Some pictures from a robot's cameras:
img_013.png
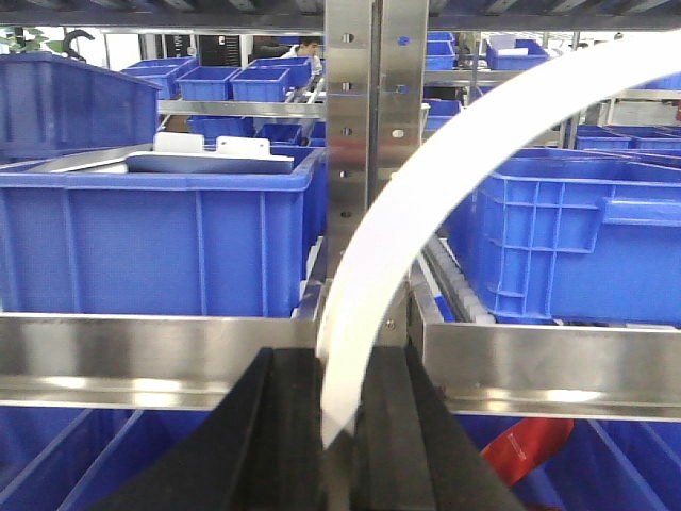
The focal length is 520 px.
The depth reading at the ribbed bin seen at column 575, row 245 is 55.4 cm.
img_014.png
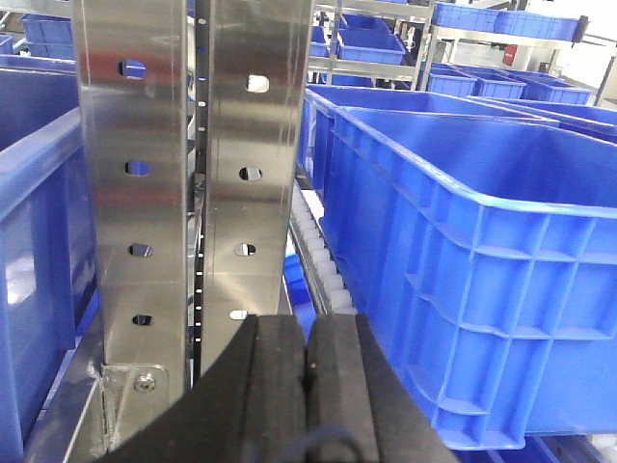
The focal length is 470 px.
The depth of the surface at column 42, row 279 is 26.4 cm.
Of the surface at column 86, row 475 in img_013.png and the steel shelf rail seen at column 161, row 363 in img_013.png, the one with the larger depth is the surface at column 86, row 475 in img_013.png.
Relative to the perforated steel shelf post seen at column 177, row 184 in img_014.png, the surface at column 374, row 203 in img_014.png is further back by 19.1 cm.
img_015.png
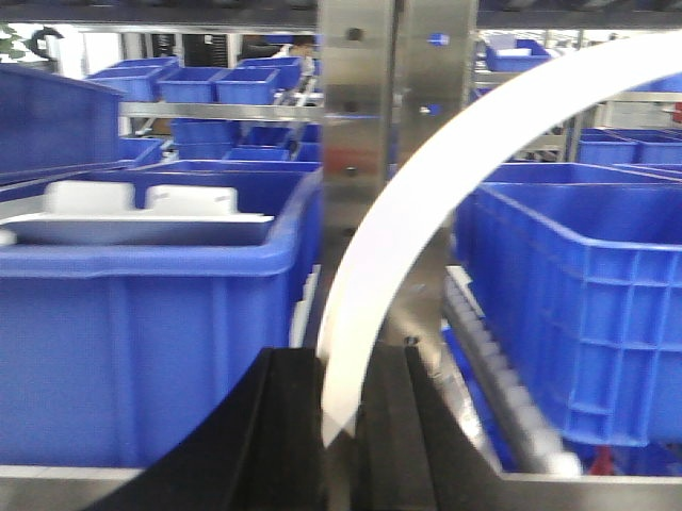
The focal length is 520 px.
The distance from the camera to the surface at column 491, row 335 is 74.2 cm.
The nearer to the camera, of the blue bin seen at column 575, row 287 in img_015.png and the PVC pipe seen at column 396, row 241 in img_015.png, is the PVC pipe.
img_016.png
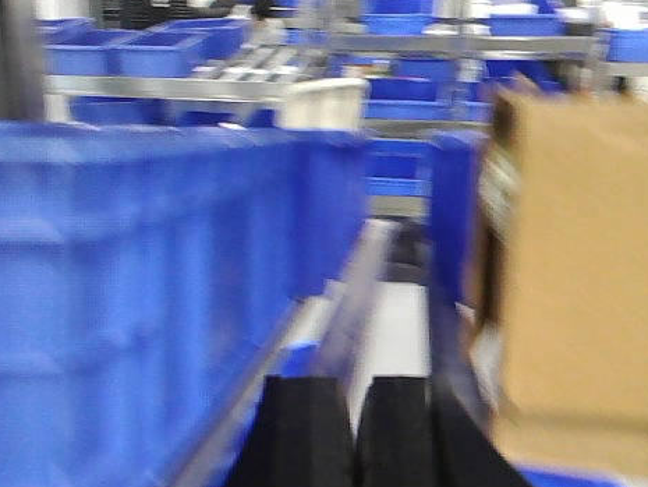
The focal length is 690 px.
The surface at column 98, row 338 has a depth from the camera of 27.8 cm.
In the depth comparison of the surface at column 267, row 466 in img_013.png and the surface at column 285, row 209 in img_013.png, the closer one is the surface at column 267, row 466 in img_013.png.
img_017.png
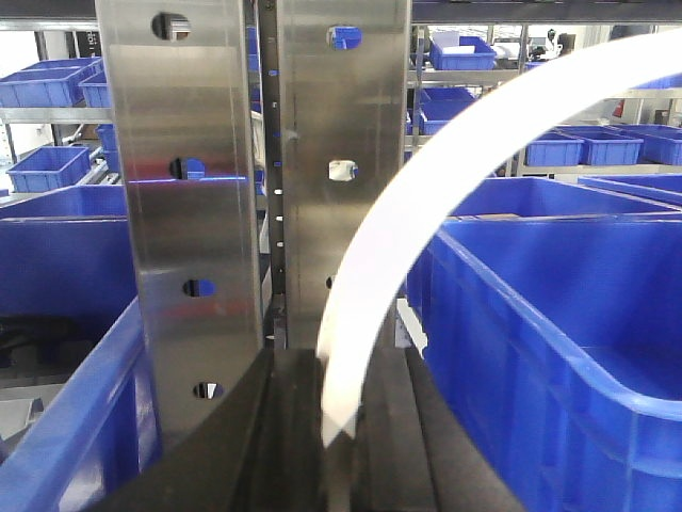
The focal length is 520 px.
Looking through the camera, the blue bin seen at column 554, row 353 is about 28.0 cm away.
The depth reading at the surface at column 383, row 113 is 19.9 cm.
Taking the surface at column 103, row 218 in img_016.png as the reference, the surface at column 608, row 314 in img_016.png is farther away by 6.2 cm.
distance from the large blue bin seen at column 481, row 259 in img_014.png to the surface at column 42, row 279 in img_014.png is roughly 24.3 cm
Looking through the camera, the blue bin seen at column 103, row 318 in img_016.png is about 28.1 cm away.
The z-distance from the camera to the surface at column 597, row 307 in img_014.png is 28.1 cm.
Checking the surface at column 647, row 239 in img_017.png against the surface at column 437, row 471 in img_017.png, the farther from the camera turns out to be the surface at column 647, row 239 in img_017.png.
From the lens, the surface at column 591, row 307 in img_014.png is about 28.1 cm away.
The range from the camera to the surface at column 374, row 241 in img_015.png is 10.6 cm.
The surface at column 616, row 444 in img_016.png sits 34.4 cm from the camera.
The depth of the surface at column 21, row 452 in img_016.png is 26.4 cm.
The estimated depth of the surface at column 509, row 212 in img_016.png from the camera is 33.5 cm.
